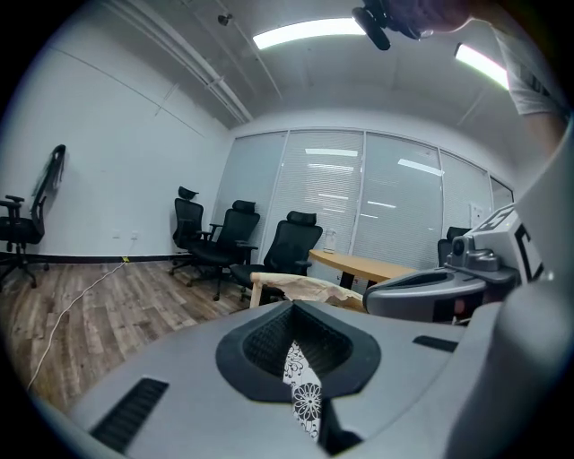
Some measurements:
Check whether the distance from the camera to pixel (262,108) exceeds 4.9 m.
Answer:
no
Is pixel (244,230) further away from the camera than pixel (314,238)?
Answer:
yes
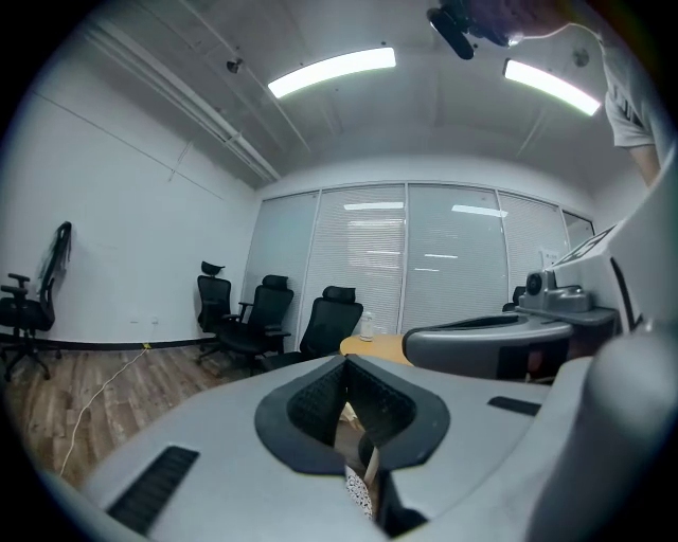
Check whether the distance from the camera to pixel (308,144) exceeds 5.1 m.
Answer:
no
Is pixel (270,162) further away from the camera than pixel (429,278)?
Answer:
yes
